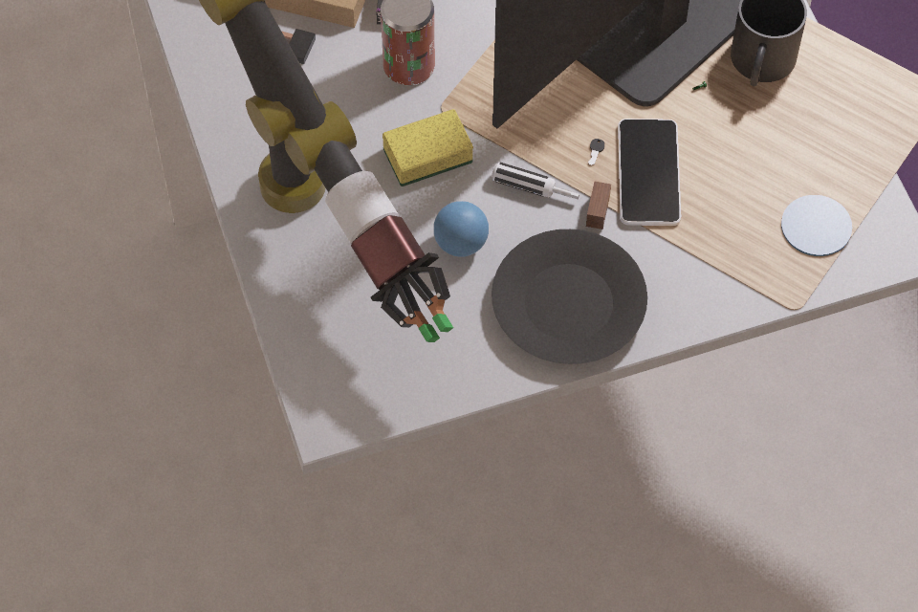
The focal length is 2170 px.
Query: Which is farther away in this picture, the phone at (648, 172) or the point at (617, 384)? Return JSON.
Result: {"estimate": "point at (617, 384)"}
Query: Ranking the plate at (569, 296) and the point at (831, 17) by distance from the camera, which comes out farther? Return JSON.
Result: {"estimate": "point at (831, 17)"}
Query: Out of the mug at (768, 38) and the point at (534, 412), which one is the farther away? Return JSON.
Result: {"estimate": "point at (534, 412)"}
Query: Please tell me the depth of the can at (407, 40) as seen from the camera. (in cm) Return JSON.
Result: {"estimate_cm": 267}
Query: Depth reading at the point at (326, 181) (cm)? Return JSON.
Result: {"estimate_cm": 252}
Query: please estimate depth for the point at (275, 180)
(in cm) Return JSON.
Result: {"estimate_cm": 264}
